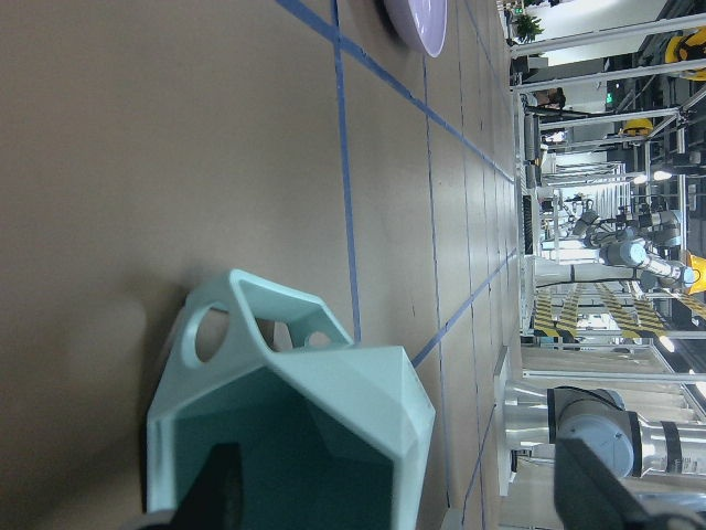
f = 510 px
### Tell me the distance from the camera to pixel 52,51. In centimeters, please.
12.9

### What's the 3D distance pixel 628,459 to pixel 118,311? In centimeters, please.
94.6

### Find the distance between pixel 246,137 and the camera. In centimeters, please.
21.3

### Measure how much further back pixel 628,459 is relative to pixel 7,297. In centimeters, please.
74.9

### Along the viewing direction, how far away is pixel 310,314? In centimeters, please.
22.5

### Give me the range from the camera to pixel 331,105. In centimeters, please.
29.8

### Depth estimate for pixel 118,311, please. In centimeters, please.
14.6

